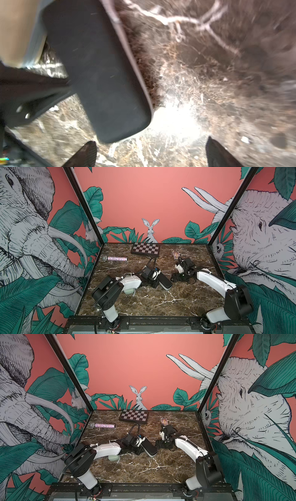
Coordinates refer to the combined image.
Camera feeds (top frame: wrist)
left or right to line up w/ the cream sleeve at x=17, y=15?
left

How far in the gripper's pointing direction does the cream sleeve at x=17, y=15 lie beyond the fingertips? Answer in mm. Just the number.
139

